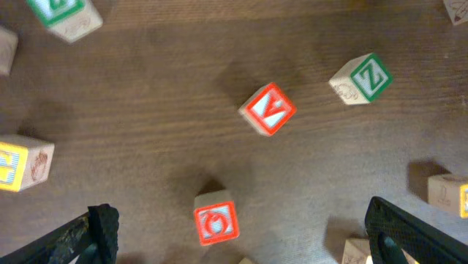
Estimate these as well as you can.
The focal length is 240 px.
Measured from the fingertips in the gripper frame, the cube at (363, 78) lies 11 centimeters to the right, 3 centimeters up and 12 centimeters forward.
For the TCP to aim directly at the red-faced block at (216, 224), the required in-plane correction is 1 centimeter to the left and 7 centimeters down.
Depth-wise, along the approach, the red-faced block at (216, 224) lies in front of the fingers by 6 centimeters.
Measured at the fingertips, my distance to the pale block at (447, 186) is 24 centimeters.
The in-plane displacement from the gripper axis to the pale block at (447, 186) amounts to 20 centimeters to the right and 7 centimeters down.
